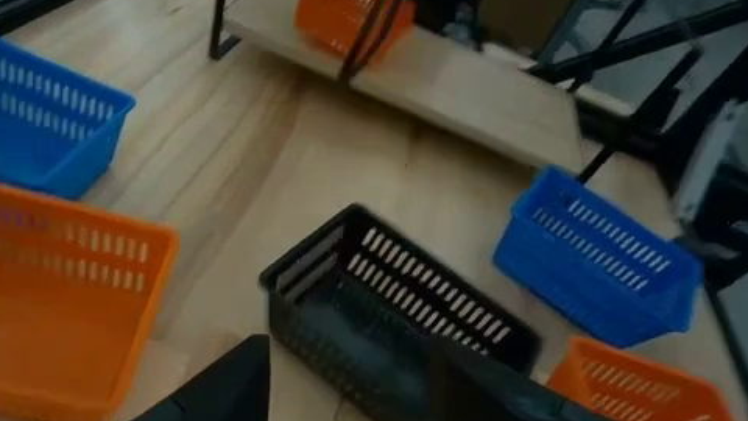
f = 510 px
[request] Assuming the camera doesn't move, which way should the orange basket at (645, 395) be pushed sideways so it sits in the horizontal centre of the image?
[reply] Left.
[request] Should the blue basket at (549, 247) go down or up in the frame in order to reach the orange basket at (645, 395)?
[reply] Down.
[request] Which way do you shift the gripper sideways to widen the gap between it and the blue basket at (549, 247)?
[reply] Left.
